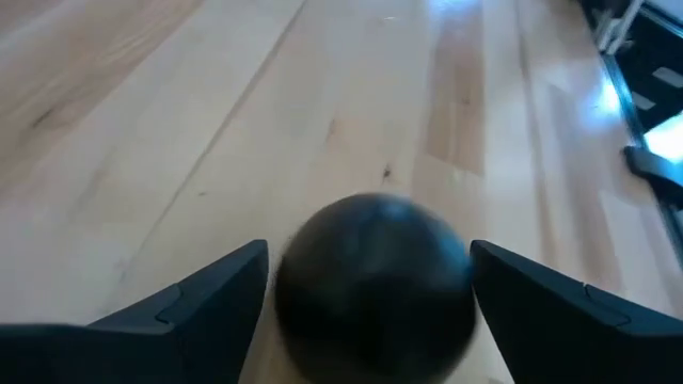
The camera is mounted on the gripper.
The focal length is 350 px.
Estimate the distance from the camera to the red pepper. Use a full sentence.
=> I can't tell, because I don't see any red pepper.
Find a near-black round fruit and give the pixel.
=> [374, 282]
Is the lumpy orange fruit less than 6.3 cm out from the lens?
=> This image doesn't seem to have a lumpy orange fruit in it.
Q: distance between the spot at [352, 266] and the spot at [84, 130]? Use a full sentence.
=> The 3D distance between the spot at [352, 266] and the spot at [84, 130] comes to 11.5 cm.
